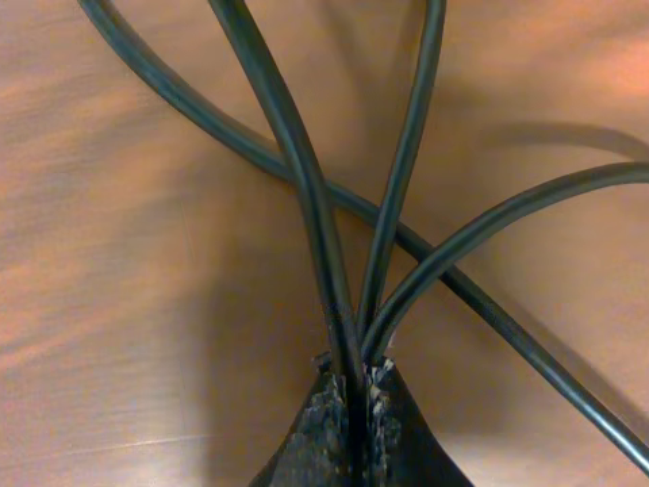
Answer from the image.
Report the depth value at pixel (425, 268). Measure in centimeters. 10.1 centimeters
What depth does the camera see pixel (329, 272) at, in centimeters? 10.1 centimeters
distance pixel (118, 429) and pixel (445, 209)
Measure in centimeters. 9.4 centimeters
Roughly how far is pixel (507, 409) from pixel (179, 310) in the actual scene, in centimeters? 8.2 centimeters
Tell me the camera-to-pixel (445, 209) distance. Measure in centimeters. 10.6 centimeters
